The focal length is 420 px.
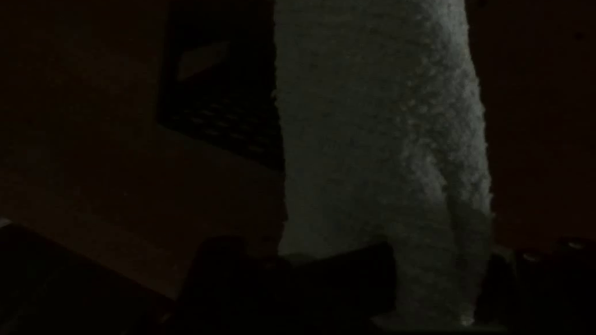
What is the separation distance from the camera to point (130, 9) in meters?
0.398

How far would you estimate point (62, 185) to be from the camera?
1.664 feet

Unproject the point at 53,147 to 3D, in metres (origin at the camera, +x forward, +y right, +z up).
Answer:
(0.487, -0.273, 0.022)

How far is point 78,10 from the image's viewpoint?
0.411 metres

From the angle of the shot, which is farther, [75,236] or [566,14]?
[75,236]

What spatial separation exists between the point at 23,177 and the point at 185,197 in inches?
8.15

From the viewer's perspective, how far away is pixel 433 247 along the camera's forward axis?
4.86 inches

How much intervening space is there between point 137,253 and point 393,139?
469 mm

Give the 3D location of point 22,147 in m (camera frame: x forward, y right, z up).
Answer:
(0.498, -0.314, 0.023)

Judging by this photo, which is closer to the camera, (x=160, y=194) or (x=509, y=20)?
(x=509, y=20)

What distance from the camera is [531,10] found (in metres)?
0.318

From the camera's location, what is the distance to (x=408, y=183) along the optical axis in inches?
4.92

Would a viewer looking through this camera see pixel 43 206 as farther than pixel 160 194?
Yes

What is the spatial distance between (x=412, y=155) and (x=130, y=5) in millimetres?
359

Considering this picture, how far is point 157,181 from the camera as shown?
472mm

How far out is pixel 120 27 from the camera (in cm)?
40.7

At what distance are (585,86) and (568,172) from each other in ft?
0.249
